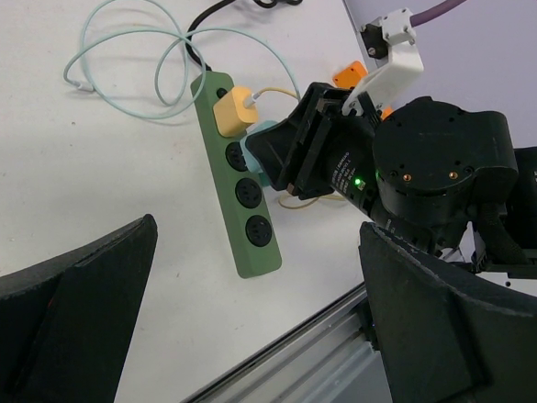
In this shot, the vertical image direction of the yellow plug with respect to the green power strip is up.
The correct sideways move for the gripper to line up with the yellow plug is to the left.
